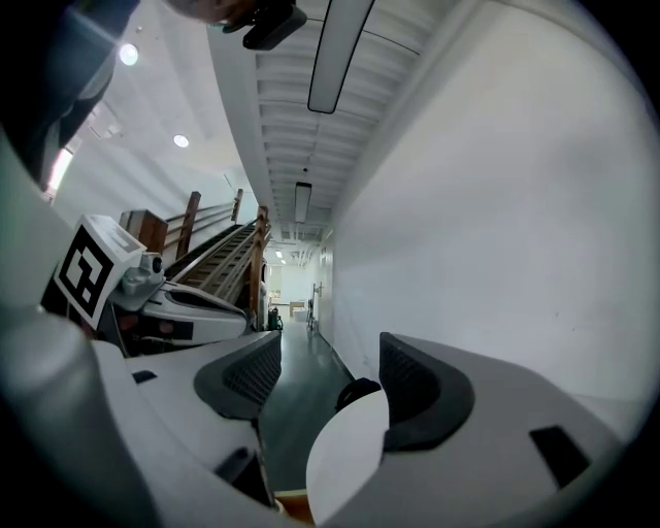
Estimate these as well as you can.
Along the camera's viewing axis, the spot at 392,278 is 36.3 in out.
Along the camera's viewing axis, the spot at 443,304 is 21.3 in out.
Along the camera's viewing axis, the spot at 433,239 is 24.0 in out.
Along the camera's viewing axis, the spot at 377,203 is 43.5 in out.
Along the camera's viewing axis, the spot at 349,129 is 46.1 in out.
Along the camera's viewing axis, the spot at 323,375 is 64.3 in out.
